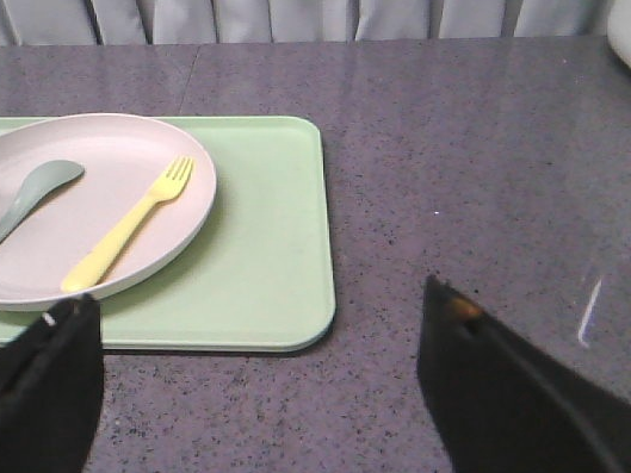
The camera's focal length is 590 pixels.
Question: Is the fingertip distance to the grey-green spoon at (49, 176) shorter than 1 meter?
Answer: Yes

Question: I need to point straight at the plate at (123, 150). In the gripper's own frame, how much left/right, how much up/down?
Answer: In the tool frame, pointing the fingers straight at the plate at (123, 150) calls for a shift of 0.113 meters left and 0.090 meters down.

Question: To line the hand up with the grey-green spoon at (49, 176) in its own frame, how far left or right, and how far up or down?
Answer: Move the gripper 0.164 meters left and 0.097 meters down.

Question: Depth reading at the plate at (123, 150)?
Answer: 0.517 meters from the camera.

